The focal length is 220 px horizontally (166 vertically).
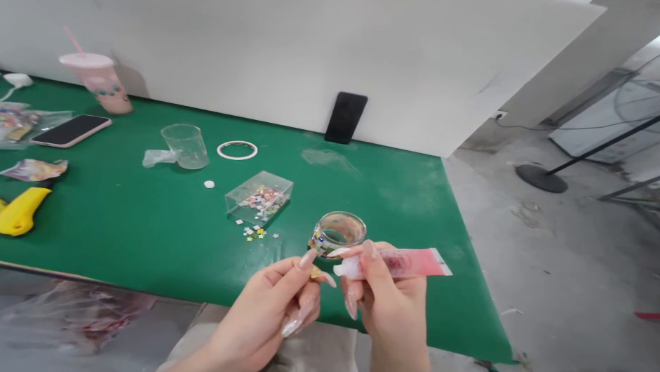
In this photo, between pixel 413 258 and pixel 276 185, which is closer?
pixel 413 258

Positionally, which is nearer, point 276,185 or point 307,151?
point 276,185

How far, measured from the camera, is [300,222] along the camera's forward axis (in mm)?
407

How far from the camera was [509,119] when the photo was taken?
6.566ft

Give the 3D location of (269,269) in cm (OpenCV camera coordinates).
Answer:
(-5.5, 10.0, 18.9)

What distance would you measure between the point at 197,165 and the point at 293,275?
42.3 cm

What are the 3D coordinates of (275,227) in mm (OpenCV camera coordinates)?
(-100, 100, 389)

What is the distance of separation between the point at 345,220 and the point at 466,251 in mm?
274

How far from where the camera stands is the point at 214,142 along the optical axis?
1.784 ft

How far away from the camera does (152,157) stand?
1.438ft

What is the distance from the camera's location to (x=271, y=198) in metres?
0.427

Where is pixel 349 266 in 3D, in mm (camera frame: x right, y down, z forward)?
(15, 81, 164)

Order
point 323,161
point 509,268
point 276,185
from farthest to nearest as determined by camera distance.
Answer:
point 509,268 > point 323,161 > point 276,185

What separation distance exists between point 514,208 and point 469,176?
44.2cm

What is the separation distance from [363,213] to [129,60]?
774 millimetres

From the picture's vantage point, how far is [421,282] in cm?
17.1

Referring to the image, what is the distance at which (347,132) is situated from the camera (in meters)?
0.638

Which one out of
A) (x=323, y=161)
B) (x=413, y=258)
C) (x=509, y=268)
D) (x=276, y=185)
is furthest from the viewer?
(x=509, y=268)

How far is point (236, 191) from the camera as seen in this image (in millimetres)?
426

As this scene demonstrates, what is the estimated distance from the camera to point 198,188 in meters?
0.419

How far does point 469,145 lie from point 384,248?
2.242 m

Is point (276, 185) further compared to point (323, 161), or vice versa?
point (323, 161)

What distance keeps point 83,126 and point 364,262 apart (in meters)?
0.710
